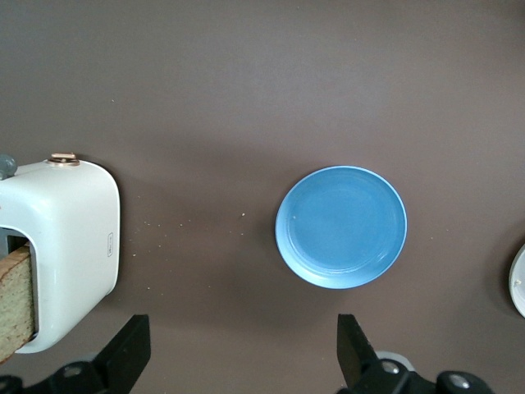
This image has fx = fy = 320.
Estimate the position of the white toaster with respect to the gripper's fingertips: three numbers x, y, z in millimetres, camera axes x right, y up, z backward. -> (-229, 61, -202)
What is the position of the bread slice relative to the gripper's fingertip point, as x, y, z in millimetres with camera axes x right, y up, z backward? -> (-271, -66, -194)
